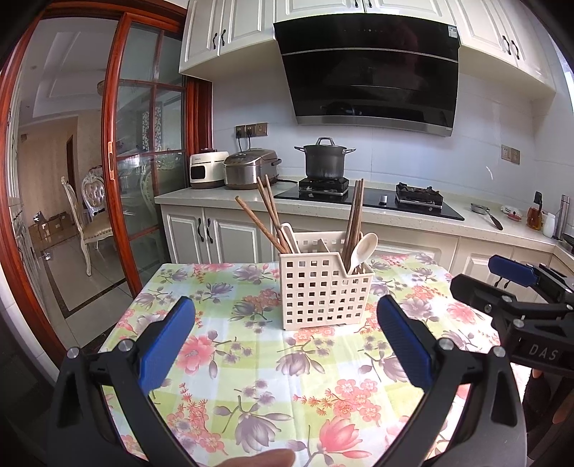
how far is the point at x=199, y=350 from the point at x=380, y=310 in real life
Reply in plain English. Measured point to point, the point at x=380, y=310 and the point at x=199, y=350 are 30.5 centimetres apart.
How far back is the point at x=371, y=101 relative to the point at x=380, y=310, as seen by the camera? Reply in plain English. The front-to-back separation from the point at x=380, y=310 back to the point at x=371, y=101 is 81.6 centimetres.
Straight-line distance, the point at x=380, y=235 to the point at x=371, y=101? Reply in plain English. The vector from the point at x=380, y=235 to the point at x=371, y=101 has a length of 72.2 centimetres.
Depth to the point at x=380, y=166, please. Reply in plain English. The range from the camera to the point at x=380, y=166 is 116.9 centimetres.
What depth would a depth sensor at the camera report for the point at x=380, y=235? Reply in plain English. The distance from the camera to the point at x=380, y=235 is 74.7 centimetres.
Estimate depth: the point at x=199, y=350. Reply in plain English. The estimated depth of the point at x=199, y=350 from the camera is 30.1 centimetres.
